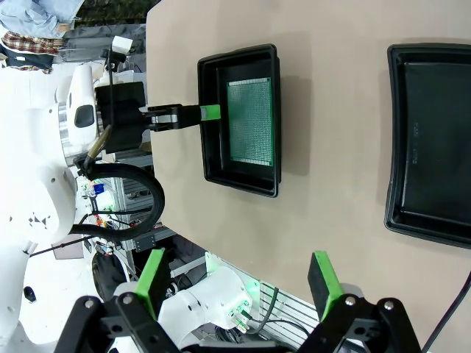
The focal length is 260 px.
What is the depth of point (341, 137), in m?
0.30
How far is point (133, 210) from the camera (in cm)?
160.4
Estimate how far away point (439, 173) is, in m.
0.22
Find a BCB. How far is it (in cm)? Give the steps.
Pixel: (250, 122)
Opposite edges: (248, 79), (252, 163)
Size in pixels = √((252 − 248)² + (163 − 79)²) = 84 px
Actual size ≈ 11.9 cm
Depth = focal length × actual size ÷ size in pixels = 260 × 11.9 ÷ 84 = 36.8 cm
